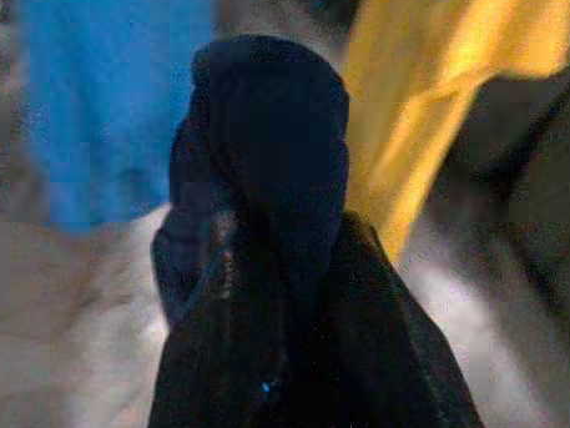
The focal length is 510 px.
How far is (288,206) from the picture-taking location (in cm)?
6.9

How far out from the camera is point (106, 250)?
33.97 inches

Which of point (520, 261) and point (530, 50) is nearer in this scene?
point (530, 50)

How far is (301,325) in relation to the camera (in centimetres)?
6.8

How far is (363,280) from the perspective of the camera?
0.217 ft

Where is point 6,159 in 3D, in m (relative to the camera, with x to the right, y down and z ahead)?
(-0.532, -0.105, 0.925)

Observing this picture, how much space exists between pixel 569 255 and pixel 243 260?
0.967 m

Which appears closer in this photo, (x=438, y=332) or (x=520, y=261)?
(x=438, y=332)

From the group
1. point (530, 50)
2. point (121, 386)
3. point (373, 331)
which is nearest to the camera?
point (373, 331)

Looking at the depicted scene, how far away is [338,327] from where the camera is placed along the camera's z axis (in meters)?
0.064

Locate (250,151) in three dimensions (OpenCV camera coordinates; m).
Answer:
(-0.005, -0.009, 0.074)

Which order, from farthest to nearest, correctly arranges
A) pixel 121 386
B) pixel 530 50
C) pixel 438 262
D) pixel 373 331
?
pixel 438 262
pixel 121 386
pixel 530 50
pixel 373 331

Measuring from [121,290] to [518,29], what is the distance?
0.675m

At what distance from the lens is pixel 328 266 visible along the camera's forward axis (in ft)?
0.229

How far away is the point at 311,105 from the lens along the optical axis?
0.076 metres

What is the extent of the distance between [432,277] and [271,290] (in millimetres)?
895

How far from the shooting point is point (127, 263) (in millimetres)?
855

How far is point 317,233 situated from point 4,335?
850mm

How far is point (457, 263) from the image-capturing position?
0.942m

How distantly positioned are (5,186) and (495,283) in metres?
0.910

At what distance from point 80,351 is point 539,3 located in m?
0.745

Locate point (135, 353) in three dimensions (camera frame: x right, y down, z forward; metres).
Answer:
(-0.233, 0.218, 0.774)

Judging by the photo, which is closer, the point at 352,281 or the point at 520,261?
the point at 352,281
